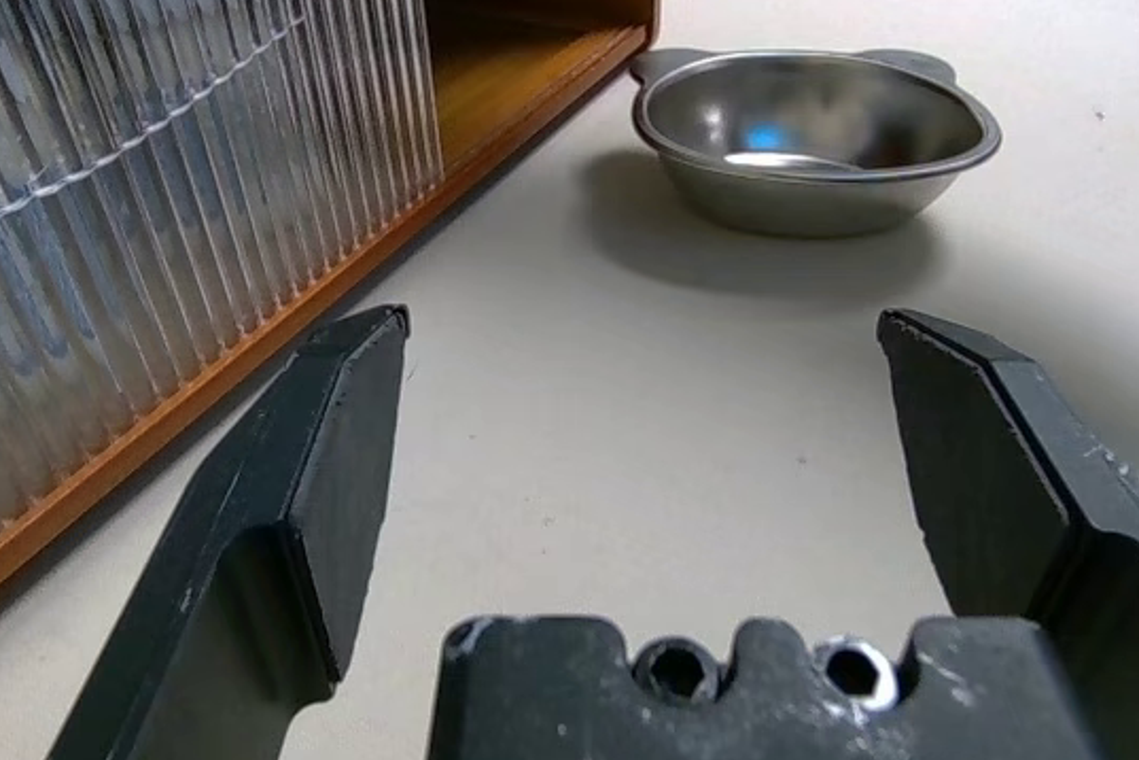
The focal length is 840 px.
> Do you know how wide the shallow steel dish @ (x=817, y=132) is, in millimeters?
roughly 135 millimeters
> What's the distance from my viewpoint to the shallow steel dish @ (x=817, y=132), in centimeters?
roughly 38.4 centimeters
